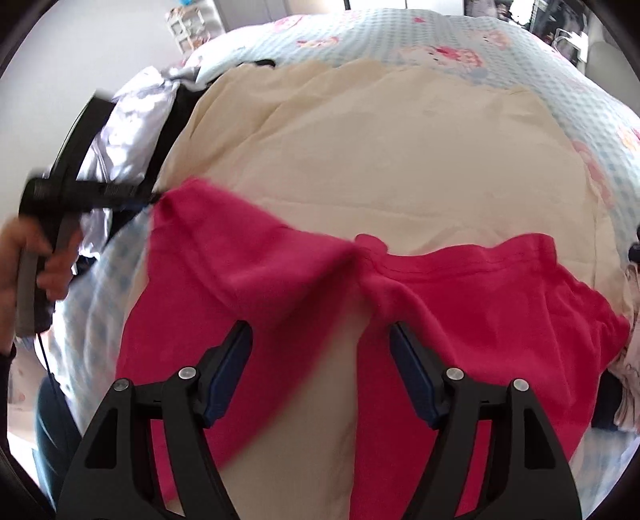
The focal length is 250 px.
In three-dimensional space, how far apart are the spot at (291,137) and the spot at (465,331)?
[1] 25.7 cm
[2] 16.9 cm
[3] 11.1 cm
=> [1] 25.7 cm
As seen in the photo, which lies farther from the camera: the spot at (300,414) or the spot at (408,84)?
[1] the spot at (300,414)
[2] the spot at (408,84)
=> [2] the spot at (408,84)
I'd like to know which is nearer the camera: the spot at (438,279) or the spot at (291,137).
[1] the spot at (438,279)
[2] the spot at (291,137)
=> [1] the spot at (438,279)
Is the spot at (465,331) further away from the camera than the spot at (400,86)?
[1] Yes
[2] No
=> [2] No
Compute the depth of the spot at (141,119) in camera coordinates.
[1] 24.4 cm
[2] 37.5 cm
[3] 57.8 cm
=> [1] 24.4 cm
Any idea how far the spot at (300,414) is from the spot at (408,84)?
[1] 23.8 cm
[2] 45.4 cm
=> [2] 45.4 cm
